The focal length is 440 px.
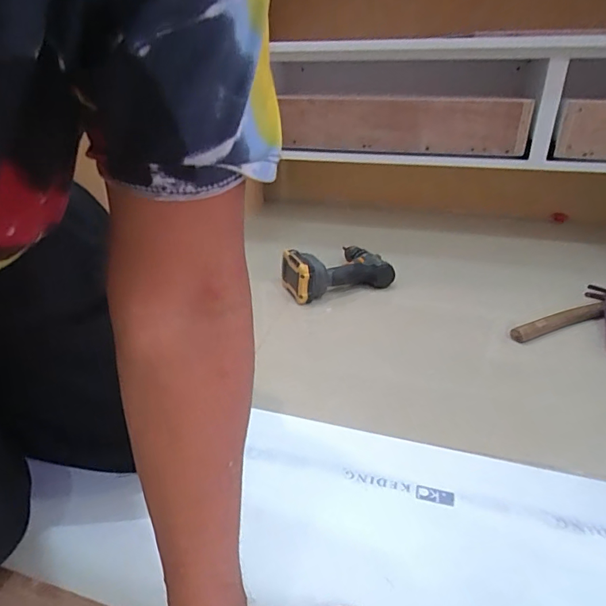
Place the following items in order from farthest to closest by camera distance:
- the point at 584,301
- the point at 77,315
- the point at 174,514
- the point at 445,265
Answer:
the point at 445,265 → the point at 584,301 → the point at 77,315 → the point at 174,514

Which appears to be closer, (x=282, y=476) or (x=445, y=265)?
(x=282, y=476)

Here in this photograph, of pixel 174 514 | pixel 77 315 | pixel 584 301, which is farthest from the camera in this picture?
pixel 584 301

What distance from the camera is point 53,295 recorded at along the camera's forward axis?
0.439 metres

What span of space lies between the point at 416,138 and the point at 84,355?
3.045 feet

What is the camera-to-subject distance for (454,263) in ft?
4.161

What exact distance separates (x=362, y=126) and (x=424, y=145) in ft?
0.641

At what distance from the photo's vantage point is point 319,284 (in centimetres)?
84.6

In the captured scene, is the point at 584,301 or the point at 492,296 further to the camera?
the point at 492,296

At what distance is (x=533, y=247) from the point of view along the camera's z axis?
1.167m

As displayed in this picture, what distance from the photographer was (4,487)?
367 mm

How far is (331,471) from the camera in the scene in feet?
1.631

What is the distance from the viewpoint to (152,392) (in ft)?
0.828

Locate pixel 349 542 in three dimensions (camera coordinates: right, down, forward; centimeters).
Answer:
(4.7, 24.5, 45.2)

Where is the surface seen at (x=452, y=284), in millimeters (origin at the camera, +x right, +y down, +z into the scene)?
(427, -52, 1262)

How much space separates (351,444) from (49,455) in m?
0.313

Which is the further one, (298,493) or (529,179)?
(529,179)

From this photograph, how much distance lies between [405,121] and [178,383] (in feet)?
3.386

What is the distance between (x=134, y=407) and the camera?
0.854 feet

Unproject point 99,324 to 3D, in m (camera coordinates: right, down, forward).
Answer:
(-0.212, 0.022, 0.461)

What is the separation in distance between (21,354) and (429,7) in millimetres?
1275

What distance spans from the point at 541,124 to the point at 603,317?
18.56 inches

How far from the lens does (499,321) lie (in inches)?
43.52
